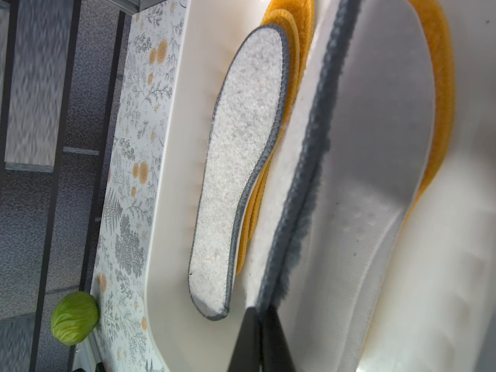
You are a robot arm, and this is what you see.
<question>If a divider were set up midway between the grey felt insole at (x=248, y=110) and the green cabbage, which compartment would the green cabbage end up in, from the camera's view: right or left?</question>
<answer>left</answer>
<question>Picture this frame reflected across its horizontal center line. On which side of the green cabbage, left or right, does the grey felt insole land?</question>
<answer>right</answer>
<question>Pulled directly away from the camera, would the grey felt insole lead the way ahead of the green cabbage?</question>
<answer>no</answer>
